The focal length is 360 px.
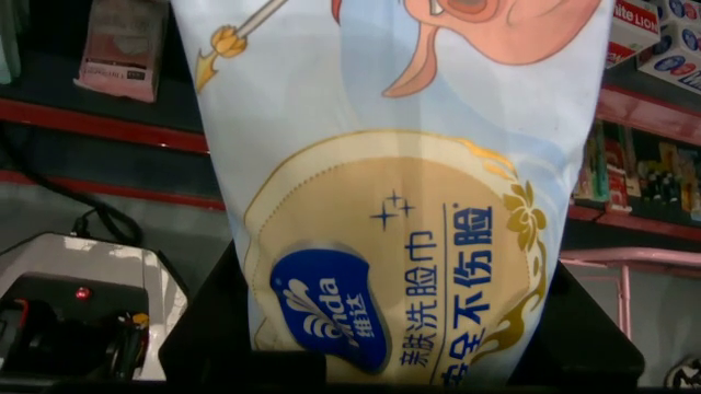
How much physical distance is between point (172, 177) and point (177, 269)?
29.3 cm

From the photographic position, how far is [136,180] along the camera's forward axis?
96.4 cm

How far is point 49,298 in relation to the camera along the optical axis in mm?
891

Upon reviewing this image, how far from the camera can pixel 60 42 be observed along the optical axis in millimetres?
631

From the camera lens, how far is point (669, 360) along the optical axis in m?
1.279

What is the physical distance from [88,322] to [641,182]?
1451 mm

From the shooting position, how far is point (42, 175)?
91.4 cm

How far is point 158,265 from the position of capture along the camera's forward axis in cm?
92.2

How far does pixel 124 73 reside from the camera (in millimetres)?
616

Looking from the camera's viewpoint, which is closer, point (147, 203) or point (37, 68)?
point (37, 68)

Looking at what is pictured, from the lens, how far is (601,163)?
0.904 meters

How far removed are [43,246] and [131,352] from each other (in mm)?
335

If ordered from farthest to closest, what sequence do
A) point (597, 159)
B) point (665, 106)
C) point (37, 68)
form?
point (597, 159)
point (37, 68)
point (665, 106)

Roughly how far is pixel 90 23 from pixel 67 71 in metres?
0.093

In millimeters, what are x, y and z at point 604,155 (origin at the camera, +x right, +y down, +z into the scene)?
(654, -108, 908)

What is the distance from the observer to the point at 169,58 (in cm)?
66.7

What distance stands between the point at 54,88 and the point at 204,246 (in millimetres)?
601

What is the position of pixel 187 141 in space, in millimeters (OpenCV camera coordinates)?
(-296, -107, 682)

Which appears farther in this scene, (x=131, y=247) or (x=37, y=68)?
(x=131, y=247)

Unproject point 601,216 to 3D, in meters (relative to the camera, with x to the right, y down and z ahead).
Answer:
(0.646, 0.044, 0.905)

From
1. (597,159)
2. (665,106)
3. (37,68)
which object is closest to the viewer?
(665,106)

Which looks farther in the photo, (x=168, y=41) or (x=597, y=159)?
(x=597, y=159)

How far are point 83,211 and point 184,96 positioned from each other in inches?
25.90
